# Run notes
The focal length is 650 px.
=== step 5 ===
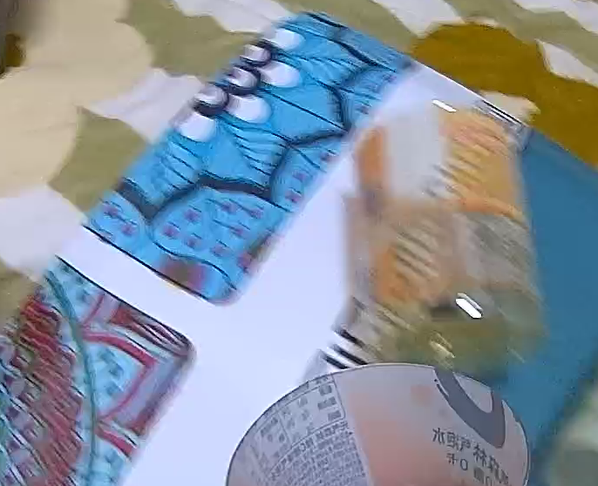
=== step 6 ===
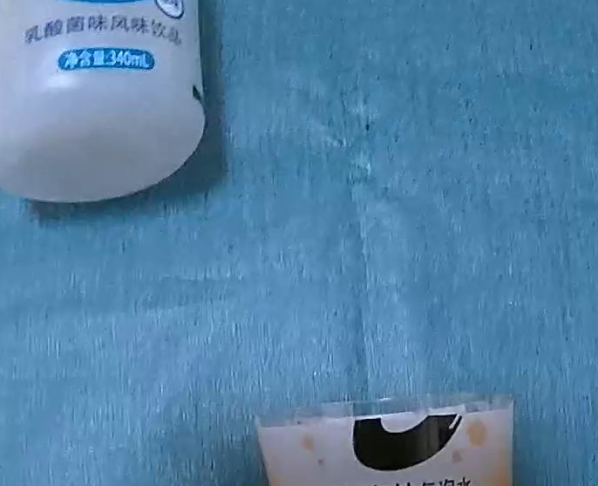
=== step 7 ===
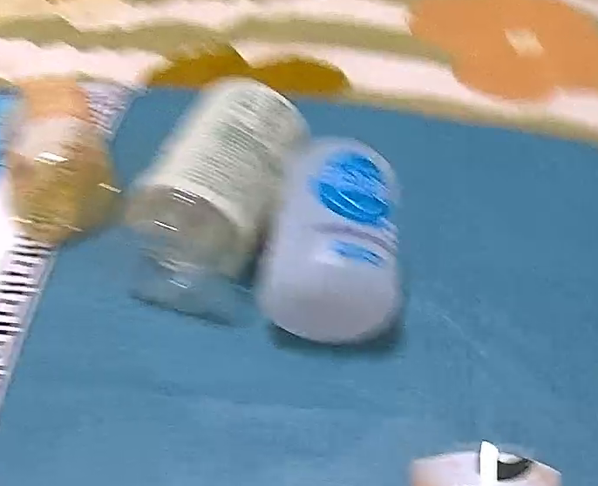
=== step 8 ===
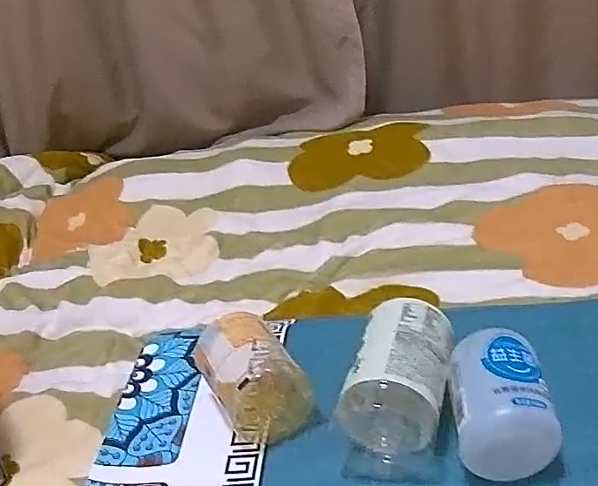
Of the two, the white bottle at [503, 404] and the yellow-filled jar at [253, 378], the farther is the yellow-filled jar.
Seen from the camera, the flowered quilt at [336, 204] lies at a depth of 110.6 centimetres.
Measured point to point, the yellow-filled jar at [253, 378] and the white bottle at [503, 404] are 15.8 centimetres apart.
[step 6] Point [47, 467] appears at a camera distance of 16.4 centimetres.
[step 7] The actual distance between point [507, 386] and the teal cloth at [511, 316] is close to 4.1 centimetres.
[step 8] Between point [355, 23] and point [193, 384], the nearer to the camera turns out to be point [193, 384].
